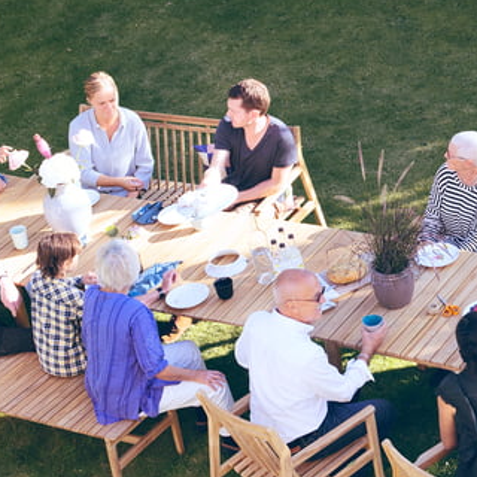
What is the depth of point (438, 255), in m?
7.246
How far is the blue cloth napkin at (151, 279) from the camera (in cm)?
725.6
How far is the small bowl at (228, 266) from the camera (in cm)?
735.2
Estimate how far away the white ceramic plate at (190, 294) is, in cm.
710.9
